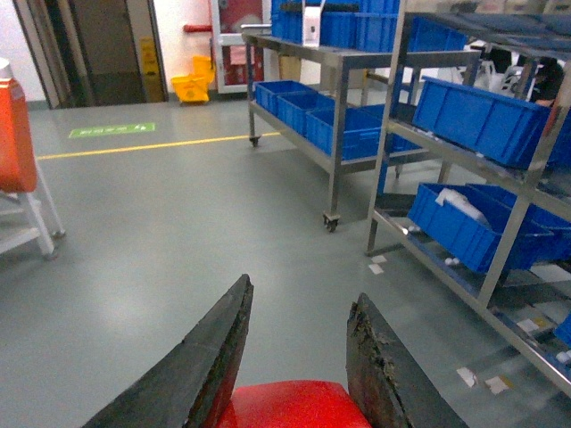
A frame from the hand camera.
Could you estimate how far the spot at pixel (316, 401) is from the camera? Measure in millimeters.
76 millimeters

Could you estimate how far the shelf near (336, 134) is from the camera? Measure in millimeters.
1647 millimeters

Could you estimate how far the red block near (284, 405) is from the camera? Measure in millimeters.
81 millimeters

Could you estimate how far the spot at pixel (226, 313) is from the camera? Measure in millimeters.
81 millimeters

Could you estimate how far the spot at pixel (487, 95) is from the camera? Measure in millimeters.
1057 millimeters

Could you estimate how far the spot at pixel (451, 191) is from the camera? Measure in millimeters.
1352 millimeters

